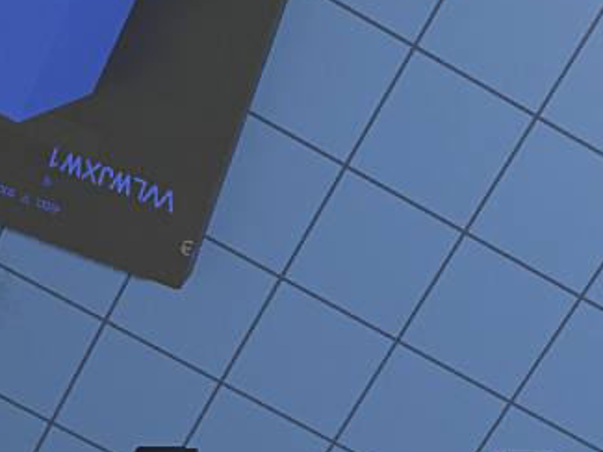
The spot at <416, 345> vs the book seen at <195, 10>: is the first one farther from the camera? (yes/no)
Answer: Yes
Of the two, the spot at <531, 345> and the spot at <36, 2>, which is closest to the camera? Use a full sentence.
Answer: Looking at the spot at <531, 345> and the spot at <36, 2>, the camera sits closer to the spot at <36, 2>.
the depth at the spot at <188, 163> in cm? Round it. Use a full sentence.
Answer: In this image, the depth of the spot at <188, 163> is roughly 28 centimeters.
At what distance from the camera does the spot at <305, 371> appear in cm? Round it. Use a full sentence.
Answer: From where the picture was taken, the spot at <305, 371> is about 32 centimeters away.
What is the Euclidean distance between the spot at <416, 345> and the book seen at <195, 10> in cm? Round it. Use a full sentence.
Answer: A straight line from the spot at <416, 345> to the book seen at <195, 10> would be 15 centimeters long.
